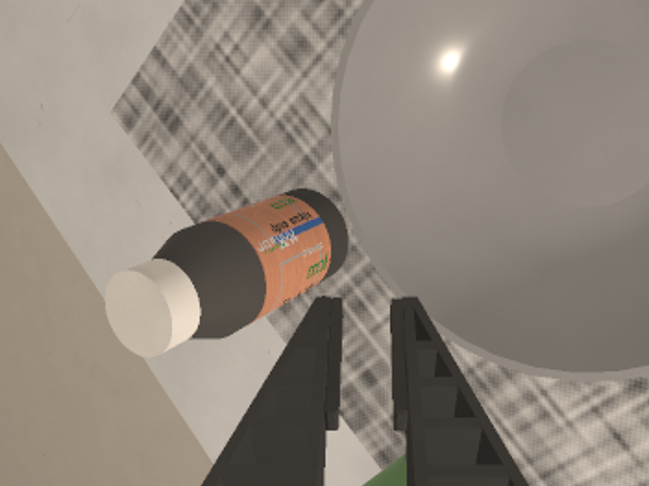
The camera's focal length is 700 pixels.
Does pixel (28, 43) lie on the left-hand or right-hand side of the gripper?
Left.
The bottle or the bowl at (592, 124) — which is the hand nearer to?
It's the bottle.
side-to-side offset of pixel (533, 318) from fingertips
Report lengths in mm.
Best guess: 56 mm right.
